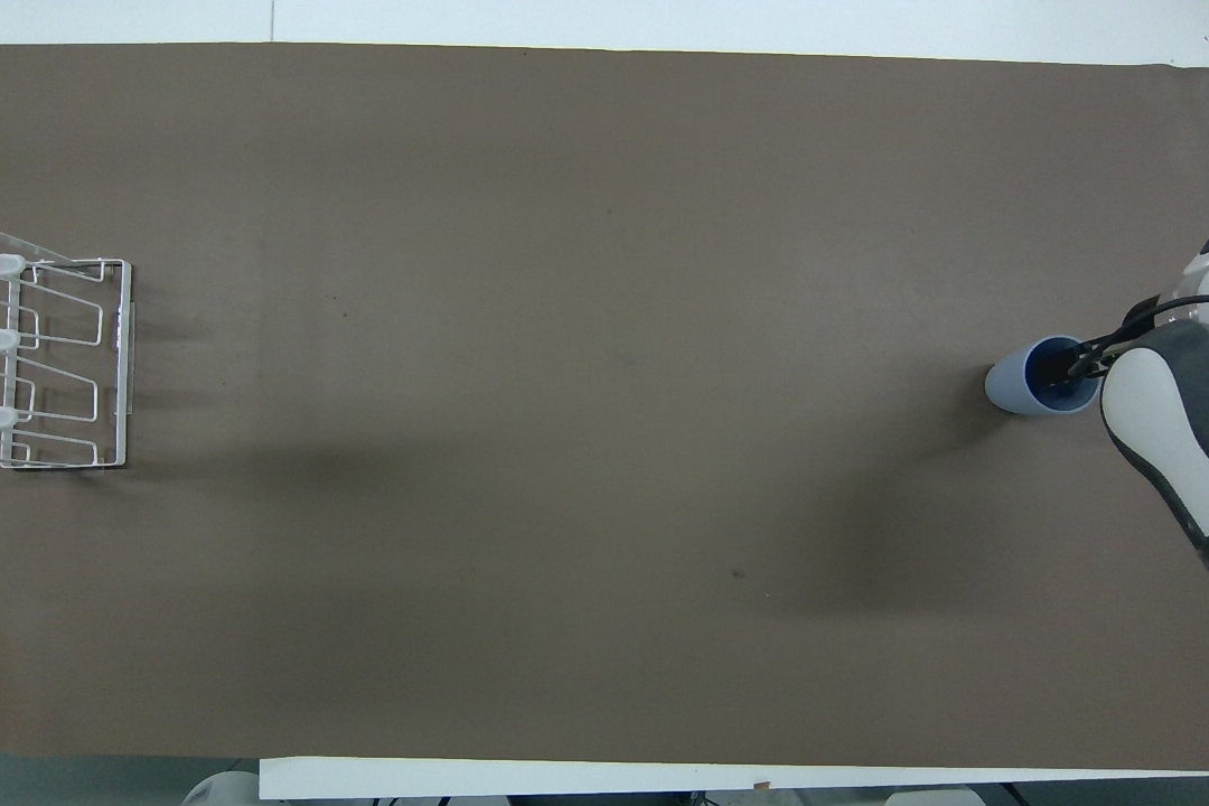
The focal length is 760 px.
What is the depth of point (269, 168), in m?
0.874
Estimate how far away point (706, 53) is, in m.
0.885
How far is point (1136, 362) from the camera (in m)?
0.501
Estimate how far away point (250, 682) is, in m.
0.814
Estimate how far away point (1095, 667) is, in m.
0.834
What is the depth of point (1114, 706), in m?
0.820
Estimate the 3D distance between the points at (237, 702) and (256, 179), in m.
0.578
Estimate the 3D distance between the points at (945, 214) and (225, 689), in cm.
95.5
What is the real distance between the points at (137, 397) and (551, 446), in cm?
46.2
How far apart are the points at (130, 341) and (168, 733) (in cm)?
42.6
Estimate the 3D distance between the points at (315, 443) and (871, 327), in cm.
63.7
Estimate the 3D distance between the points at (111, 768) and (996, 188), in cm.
189.9
